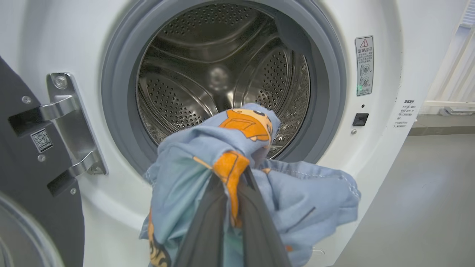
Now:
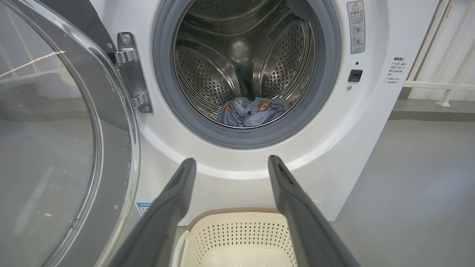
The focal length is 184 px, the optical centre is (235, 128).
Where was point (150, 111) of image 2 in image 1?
[103, 172]
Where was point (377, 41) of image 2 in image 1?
[387, 82]
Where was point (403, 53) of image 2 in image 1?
[414, 96]
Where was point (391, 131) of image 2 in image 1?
hidden
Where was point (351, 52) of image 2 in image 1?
[357, 94]
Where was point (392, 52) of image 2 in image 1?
[403, 95]
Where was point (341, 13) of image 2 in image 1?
[348, 50]
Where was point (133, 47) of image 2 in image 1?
[72, 93]
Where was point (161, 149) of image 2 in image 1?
[121, 218]
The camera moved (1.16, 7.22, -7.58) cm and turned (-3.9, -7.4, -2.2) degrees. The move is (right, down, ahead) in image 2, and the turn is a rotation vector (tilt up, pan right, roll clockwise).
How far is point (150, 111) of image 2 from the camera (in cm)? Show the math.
Match in image 1: (103, 172)
Lens distortion: small
With the camera's turn undone = (103, 172) rotated by (3.9, 7.4, 2.2) degrees = (136, 152)
Disparity in y = 152 - 111 = 41 px
Pixels from centre = 152 - 128 = 24 px
Depth = (focal length · move down - pixels from centre · move ahead) / disparity = (184 · 7.22 - 24 · (-7.58)) / 41 = (1328.48 - (-181.92)) / 41 = 1510.4 / 41 = 36.8 cm
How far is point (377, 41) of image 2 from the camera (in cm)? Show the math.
Match in image 1: (387, 82)
Lens distortion: too large to triangulate
Estimated depth ≈ 29.3 cm
